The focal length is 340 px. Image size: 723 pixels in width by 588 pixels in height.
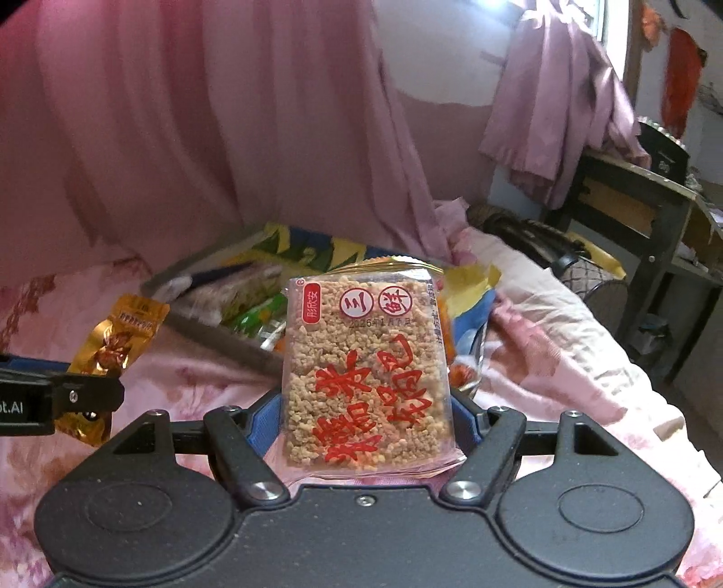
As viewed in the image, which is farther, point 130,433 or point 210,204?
point 210,204

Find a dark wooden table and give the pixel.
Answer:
(651, 204)

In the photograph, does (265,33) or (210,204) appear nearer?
(265,33)

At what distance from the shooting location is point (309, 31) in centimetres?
38.7

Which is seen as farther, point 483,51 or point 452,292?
point 483,51

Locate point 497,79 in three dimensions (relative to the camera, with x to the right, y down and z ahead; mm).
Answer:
(279, -492, 550)

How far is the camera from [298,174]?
0.50 meters

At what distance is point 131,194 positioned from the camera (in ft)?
1.29

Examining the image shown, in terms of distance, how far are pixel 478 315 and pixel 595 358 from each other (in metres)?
0.14

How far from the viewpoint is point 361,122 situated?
1.451 feet

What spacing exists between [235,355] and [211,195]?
1.039 ft

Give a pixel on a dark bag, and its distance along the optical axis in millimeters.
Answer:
(538, 235), 529 millimeters

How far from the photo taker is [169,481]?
0.05 metres

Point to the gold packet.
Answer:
(115, 339)

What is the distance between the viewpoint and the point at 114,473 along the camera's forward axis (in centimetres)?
5.0

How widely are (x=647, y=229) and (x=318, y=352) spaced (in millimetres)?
725

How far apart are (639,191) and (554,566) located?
30.38 inches

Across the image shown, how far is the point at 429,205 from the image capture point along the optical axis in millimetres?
496

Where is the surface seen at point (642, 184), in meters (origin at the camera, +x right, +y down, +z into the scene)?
(0.570, -0.262, 0.481)

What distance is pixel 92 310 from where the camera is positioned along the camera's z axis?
295mm
